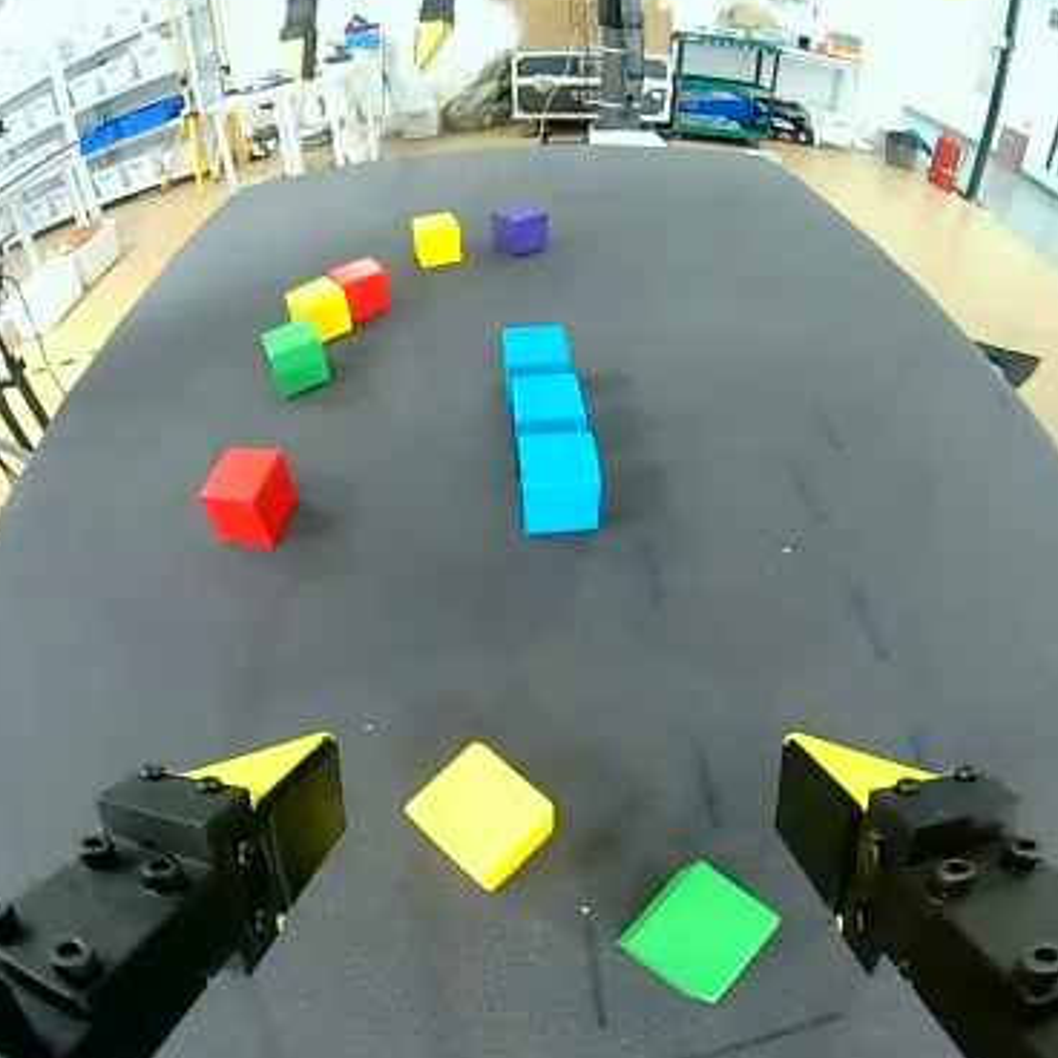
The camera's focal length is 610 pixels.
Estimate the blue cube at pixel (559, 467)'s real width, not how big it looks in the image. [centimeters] About 2.9 centimeters, judging by the image.
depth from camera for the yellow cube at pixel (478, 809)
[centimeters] Its depth is about 14.9 centimeters.
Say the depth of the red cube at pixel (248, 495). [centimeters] About 22.0 centimeters from the camera.
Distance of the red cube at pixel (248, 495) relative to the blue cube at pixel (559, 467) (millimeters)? Around 127 millimeters, point to point.
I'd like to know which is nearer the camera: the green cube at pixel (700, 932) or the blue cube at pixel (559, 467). the green cube
